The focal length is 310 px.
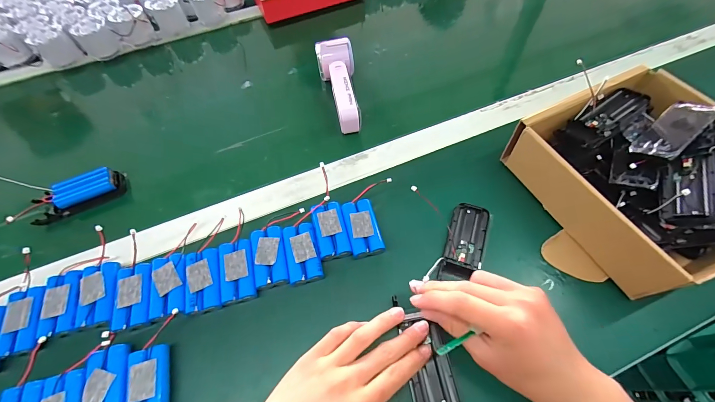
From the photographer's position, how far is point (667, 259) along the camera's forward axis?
0.260 metres

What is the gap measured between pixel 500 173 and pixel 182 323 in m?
0.407

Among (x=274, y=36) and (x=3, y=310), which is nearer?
(x=3, y=310)

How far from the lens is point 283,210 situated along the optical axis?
1.247ft

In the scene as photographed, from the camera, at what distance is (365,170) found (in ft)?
1.345

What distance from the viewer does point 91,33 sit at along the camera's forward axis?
1.729ft

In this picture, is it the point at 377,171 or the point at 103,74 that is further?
the point at 103,74

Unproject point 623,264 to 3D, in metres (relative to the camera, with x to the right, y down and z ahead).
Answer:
(0.260, 0.062, 0.303)

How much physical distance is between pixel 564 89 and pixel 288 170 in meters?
0.424

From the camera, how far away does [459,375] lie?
11.92 inches

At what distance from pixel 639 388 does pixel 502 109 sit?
1.398 ft

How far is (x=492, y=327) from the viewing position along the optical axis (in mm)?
236

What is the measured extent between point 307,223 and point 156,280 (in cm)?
17.0

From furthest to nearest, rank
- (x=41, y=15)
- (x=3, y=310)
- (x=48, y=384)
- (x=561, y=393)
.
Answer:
(x=41, y=15) > (x=3, y=310) > (x=48, y=384) > (x=561, y=393)

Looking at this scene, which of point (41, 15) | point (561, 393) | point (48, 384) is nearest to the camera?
point (561, 393)

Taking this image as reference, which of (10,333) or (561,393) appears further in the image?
(10,333)

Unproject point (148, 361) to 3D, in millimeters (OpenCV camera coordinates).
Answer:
(-196, 151, 291)

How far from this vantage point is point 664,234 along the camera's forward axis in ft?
0.978

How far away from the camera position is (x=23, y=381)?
0.951ft

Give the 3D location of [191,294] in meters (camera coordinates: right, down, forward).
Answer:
(-0.173, 0.097, 0.322)

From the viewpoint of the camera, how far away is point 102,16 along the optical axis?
1.816 ft

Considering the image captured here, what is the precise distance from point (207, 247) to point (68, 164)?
1078 millimetres

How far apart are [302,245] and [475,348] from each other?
0.195m
